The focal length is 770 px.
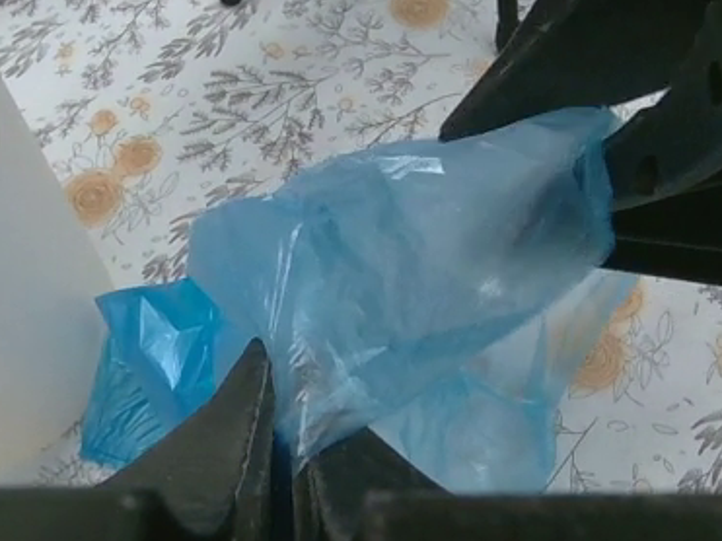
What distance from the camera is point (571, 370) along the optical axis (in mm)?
428

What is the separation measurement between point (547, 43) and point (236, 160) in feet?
1.042

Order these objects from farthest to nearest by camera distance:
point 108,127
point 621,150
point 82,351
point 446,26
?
point 446,26
point 108,127
point 82,351
point 621,150

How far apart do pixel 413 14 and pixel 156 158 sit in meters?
0.206

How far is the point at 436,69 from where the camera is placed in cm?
51.9

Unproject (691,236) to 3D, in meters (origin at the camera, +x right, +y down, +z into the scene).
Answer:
(0.082, -0.008, 0.197)

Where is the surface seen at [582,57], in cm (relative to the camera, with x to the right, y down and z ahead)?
(5.8, -5.6, 20.5)

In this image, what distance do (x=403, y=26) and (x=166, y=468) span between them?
491 mm

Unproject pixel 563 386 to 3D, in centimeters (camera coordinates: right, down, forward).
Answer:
(10.9, 6.3, 42.5)

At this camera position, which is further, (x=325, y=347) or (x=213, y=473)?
(x=325, y=347)

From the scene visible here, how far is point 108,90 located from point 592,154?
1.343 feet

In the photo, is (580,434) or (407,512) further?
(580,434)

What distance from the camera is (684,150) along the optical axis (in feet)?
0.493

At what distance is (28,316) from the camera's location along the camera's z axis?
1.019 ft

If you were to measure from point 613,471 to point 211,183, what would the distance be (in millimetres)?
288

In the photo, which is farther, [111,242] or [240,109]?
[240,109]

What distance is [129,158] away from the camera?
1.605 feet

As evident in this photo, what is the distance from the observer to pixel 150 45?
52.6 cm

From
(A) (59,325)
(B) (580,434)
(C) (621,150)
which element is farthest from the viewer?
(B) (580,434)

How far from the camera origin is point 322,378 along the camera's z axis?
0.387 feet

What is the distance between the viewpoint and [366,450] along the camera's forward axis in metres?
0.091

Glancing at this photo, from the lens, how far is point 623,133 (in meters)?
0.173

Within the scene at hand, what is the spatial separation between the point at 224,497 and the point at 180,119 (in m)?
0.458
